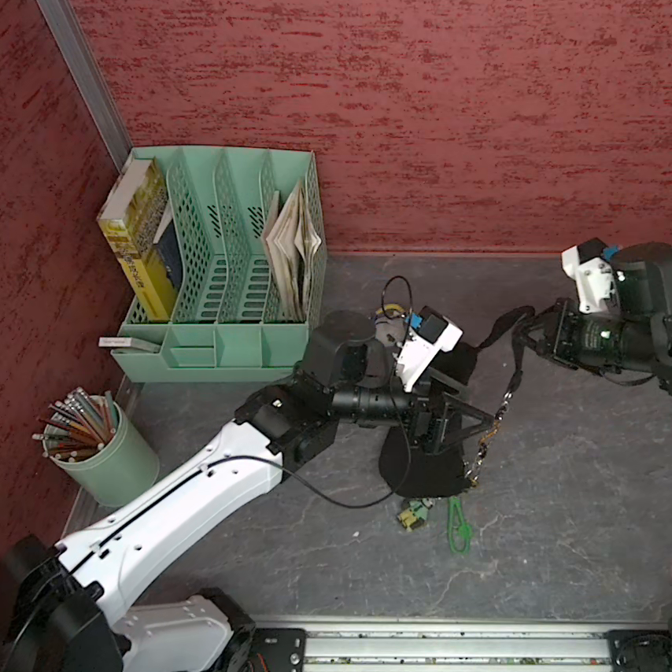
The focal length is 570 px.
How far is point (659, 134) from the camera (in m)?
1.044
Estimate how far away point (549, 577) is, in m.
0.826
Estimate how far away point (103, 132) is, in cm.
100.1
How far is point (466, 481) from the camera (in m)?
0.816
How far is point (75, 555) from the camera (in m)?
0.424
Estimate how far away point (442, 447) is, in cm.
62.5
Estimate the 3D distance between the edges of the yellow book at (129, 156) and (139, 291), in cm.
23.4
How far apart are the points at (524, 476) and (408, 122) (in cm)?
63.9
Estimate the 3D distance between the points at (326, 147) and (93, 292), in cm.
48.0
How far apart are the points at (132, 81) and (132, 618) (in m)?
0.833
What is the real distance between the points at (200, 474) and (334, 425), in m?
0.138
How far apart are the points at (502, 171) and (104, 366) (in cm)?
81.7
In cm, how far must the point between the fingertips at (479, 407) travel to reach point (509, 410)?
5.9
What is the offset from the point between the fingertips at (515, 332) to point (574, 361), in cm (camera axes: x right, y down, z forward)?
4.9, 2.8, -8.6
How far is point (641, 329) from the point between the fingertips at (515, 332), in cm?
17.6
